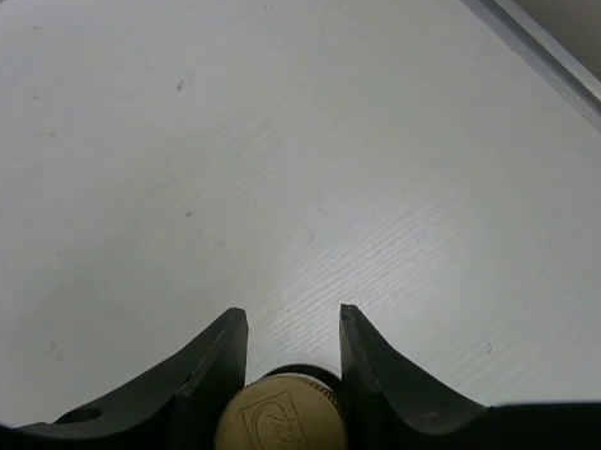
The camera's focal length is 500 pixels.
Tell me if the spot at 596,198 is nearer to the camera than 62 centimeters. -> yes
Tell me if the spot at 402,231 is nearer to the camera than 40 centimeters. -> yes
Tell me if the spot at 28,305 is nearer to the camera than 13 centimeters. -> no
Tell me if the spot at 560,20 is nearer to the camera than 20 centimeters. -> no
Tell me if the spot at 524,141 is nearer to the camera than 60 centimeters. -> yes
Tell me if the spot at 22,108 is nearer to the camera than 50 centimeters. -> yes
